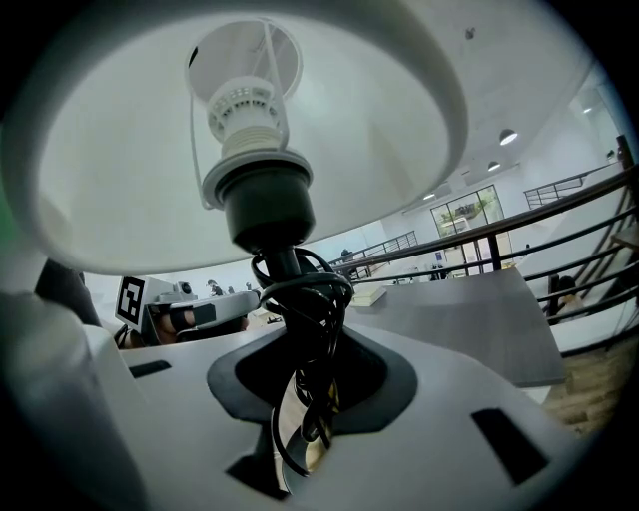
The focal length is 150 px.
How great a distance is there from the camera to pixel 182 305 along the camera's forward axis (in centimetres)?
13.0
